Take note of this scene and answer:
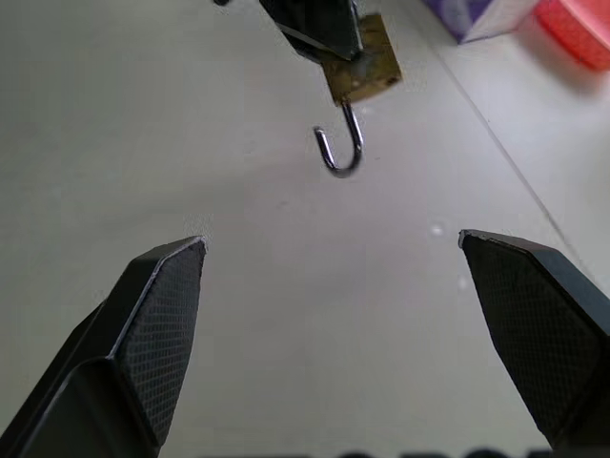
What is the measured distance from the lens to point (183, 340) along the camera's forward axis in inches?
3.25

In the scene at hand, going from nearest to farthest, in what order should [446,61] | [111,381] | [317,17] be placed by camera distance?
[111,381] → [317,17] → [446,61]

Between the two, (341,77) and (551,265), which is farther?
(341,77)

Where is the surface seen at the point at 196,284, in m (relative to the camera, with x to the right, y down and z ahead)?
(-0.026, 0.014, 0.095)

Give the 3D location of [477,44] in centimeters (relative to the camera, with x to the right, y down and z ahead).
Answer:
(17.4, -18.1, 36.6)

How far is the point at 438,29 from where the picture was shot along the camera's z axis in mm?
361

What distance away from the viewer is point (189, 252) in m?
0.09

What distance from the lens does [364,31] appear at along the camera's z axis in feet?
0.45

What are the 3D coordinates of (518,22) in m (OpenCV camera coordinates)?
(0.216, -0.205, 0.369)

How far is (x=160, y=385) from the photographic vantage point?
0.230 feet

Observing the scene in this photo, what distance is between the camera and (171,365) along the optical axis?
7.5 cm

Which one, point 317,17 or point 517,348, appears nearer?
point 517,348

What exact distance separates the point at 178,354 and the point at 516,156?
1.093ft

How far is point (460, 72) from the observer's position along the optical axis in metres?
0.34

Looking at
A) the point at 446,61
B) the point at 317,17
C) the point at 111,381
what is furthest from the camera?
the point at 446,61

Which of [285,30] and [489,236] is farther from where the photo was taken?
[285,30]

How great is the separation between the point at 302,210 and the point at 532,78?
1.002ft

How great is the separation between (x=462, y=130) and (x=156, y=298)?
307 mm

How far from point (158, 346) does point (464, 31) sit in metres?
0.38

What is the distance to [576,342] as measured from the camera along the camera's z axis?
0.06 m

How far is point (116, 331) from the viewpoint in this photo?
6.0 cm

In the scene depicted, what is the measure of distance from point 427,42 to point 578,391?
14.05 inches

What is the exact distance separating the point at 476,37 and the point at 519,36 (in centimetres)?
7.2
